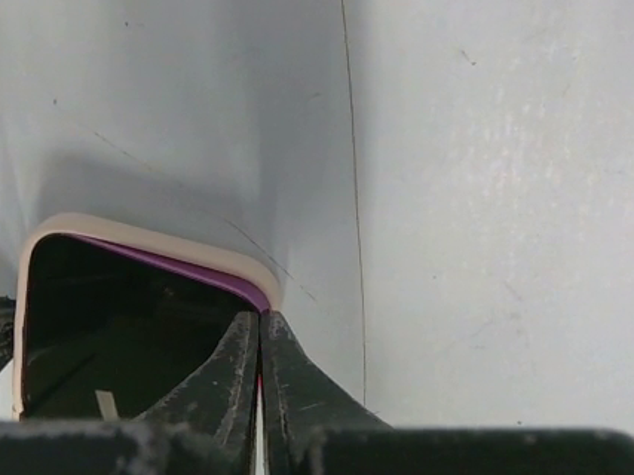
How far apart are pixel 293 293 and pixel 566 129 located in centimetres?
8.3

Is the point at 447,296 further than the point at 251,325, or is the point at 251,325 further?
the point at 447,296

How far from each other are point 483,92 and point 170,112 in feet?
0.266

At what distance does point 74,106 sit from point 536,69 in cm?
12.1

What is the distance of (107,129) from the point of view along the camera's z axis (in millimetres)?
161

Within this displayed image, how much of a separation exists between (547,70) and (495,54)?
1.3 cm

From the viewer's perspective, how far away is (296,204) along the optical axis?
163 millimetres

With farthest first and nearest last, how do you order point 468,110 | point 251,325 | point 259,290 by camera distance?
point 259,290
point 468,110
point 251,325

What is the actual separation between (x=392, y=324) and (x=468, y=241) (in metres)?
0.032

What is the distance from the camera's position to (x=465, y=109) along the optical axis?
15.0 cm

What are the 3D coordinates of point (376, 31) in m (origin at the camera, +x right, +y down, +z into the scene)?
(0.014, -0.050, 0.146)

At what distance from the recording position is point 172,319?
16.6 cm

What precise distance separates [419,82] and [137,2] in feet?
0.247

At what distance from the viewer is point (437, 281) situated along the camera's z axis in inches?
6.53

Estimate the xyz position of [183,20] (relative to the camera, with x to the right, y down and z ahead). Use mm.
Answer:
(-35, -56, 150)

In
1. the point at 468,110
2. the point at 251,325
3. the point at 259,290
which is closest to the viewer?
the point at 251,325

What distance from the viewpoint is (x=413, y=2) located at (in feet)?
0.471

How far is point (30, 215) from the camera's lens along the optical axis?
0.567 ft

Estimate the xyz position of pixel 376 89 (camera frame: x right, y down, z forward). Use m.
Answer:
(0.015, -0.037, 0.151)

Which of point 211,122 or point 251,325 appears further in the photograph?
point 211,122

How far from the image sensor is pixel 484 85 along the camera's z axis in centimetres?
14.8

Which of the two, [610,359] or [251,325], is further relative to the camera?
[610,359]

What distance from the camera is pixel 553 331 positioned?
0.547 feet
